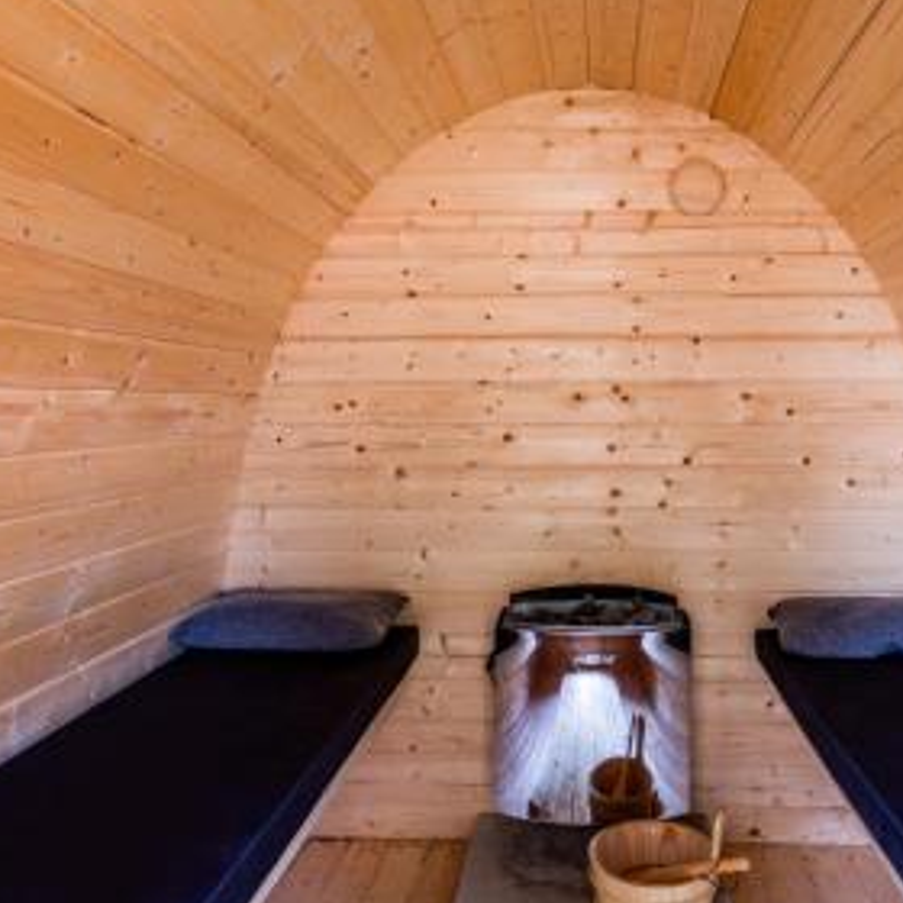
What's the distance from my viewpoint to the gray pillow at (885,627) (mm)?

2022 millimeters

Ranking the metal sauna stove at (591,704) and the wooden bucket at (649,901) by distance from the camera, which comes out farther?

the metal sauna stove

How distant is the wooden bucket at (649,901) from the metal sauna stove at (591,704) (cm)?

41.8 centimeters

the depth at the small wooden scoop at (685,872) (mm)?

1791 millimeters

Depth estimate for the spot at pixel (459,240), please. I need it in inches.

90.0 inches

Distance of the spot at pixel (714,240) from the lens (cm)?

227.4 centimeters

